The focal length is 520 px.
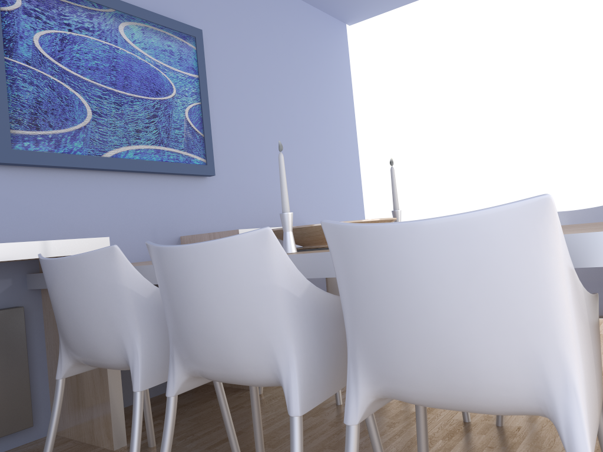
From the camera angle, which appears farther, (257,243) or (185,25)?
(185,25)

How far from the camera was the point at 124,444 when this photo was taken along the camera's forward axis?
2.09 m

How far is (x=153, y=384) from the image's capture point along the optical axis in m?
1.54

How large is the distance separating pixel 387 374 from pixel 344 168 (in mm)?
3637

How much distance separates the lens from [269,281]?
46.3 inches

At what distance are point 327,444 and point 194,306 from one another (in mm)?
958

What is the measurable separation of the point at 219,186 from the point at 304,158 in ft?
3.22

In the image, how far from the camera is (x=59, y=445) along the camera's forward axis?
7.10 ft

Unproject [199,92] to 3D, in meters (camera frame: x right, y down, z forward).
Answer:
(-0.61, -0.81, 3.14)

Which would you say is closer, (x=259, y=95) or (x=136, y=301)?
(x=136, y=301)

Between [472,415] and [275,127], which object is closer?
[472,415]

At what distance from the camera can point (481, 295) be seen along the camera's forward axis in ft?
2.83

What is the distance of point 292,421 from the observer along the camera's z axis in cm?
116

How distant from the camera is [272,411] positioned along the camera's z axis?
92.5 inches

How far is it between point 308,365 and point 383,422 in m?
1.04

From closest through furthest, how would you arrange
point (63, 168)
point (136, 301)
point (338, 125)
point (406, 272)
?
point (406, 272), point (136, 301), point (63, 168), point (338, 125)

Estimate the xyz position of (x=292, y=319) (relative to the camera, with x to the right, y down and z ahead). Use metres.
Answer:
(-0.02, 0.21, 1.19)

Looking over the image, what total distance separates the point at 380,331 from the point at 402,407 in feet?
4.59

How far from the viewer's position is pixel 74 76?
2.49 metres

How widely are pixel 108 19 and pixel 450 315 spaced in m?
2.48

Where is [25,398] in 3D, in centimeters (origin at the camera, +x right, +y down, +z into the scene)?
(-115, 71, 216)

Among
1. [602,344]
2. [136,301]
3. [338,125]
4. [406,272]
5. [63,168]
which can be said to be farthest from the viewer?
[338,125]

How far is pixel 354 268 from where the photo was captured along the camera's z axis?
1.00 meters
